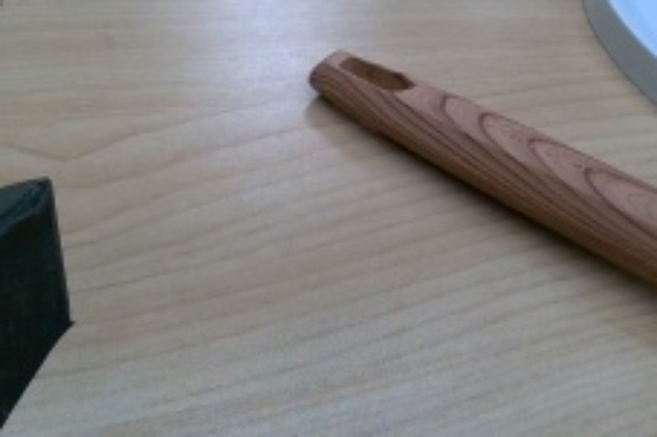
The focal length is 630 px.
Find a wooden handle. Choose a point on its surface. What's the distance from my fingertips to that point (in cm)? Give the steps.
Where the fingertips would meet: pixel (366, 202), depth ≈ 11.2 cm
Wooden handle: pixel (577, 195), depth ≈ 14.7 cm
Forward = object depth - fingertip depth = 14.7 - 11.2 = 3.5 cm
Right of the fingertips ≈ 5.3 cm
Down from the fingertips ≈ -0.1 cm
Distance = √(forward² + right² + down²) = √(3.5² + 5.3² + (-0.1)²) = 6.4 cm
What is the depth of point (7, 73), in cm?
17.9
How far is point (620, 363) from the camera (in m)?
0.136
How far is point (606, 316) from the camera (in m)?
0.144
